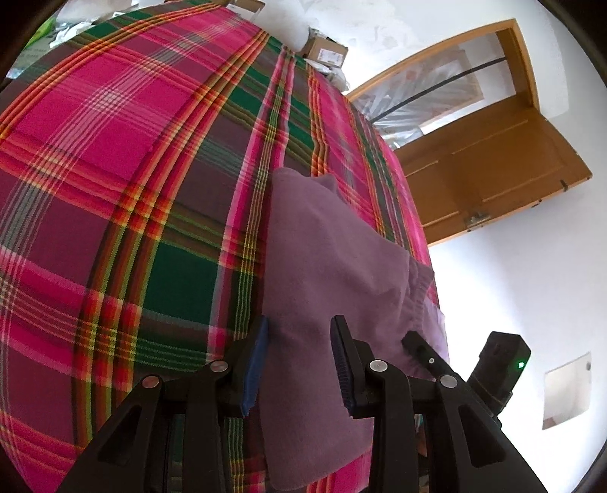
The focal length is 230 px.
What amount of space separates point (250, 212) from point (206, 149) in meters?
0.060

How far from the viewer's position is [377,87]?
1357 mm

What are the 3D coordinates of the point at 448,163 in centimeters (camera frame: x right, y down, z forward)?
(111.5, -73.6, 141.0)

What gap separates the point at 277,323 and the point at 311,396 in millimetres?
48

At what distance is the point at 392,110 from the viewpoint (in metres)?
1.537

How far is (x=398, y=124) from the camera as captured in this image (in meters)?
1.670

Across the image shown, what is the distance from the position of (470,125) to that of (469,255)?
1.100 meters

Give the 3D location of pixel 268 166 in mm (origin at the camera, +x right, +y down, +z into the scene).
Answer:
(-29, -83, 194)

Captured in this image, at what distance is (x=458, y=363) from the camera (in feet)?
3.910

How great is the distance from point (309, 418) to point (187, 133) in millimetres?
207

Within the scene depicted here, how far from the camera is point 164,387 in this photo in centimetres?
6.7

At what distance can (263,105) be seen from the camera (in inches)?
8.74

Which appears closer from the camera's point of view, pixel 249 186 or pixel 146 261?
pixel 146 261

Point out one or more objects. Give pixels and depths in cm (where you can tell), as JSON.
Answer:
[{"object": "wooden door", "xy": [489, 178], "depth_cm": 111.8}, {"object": "folded purple fleece garment", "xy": [334, 258]}]

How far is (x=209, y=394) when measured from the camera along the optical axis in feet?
0.211

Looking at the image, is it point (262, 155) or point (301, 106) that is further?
point (301, 106)

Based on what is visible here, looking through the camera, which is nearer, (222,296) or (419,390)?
(419,390)

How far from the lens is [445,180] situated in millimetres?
1398
